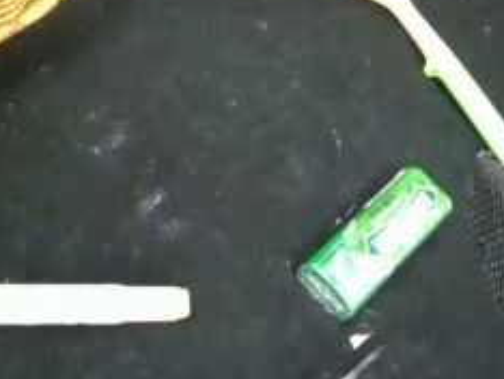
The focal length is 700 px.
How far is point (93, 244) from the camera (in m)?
0.310
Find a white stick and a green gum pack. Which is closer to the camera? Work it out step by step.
White stick: pixel (61, 306), depth ≈ 28.6 cm
Green gum pack: pixel (375, 237), depth ≈ 31.8 cm
Comparison: 28.6 < 31.8
Closer to the camera: white stick
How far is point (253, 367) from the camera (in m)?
0.303
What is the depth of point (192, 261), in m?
0.316
